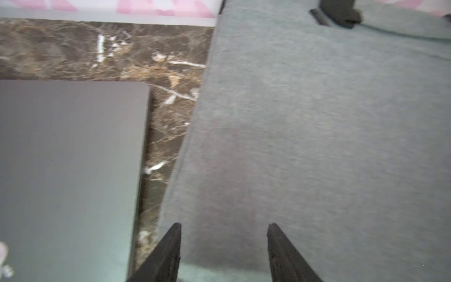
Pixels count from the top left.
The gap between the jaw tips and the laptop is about seventeen centimetres.
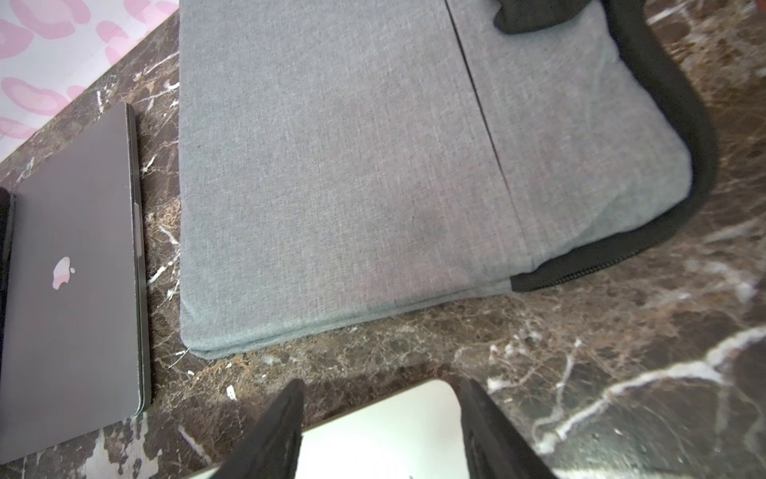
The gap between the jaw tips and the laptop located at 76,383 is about thirty-two centimetres.
